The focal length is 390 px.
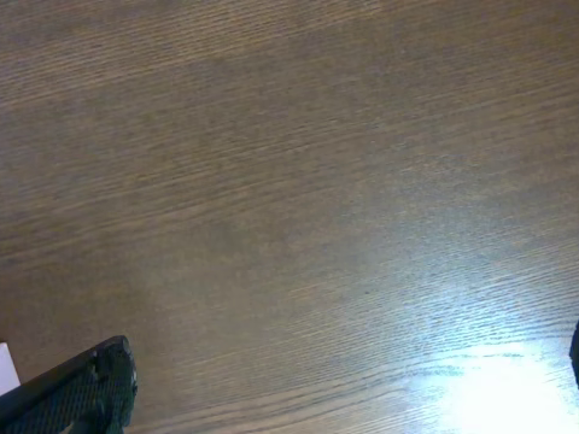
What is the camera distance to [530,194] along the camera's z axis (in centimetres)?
27.3

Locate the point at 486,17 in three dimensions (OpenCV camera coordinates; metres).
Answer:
(0.136, -0.137, 0.255)

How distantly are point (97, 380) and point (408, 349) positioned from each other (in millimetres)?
256

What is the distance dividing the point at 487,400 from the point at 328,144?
23.9 cm

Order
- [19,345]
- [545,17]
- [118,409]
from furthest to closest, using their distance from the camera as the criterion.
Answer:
1. [19,345]
2. [545,17]
3. [118,409]

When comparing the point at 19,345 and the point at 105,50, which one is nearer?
the point at 105,50

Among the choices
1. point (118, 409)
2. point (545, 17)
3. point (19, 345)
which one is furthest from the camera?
point (19, 345)

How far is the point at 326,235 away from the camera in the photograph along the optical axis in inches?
10.99

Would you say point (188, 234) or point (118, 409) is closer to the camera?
point (118, 409)

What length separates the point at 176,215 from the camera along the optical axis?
0.278 m

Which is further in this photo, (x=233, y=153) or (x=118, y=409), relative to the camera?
(x=233, y=153)

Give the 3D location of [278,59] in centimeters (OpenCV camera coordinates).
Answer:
(-0.7, -10.5, 26.1)

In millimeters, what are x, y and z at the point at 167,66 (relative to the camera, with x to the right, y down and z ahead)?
(-79, -99, 263)

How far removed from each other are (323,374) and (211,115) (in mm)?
205

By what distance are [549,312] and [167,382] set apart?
0.296 metres

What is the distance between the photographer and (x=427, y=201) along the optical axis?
0.275m

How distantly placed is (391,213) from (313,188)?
0.194 ft

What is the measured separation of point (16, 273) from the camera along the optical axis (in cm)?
28.5

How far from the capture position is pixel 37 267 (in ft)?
0.933

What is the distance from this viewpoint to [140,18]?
0.849 ft

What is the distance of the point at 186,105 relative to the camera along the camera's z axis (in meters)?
0.267

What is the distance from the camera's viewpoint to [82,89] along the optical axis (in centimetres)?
26.6

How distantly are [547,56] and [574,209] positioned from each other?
0.374 ft
